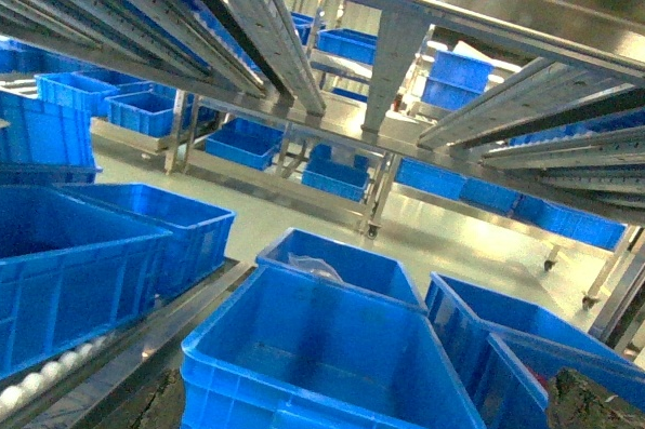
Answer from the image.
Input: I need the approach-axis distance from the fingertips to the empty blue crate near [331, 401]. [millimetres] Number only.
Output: 206
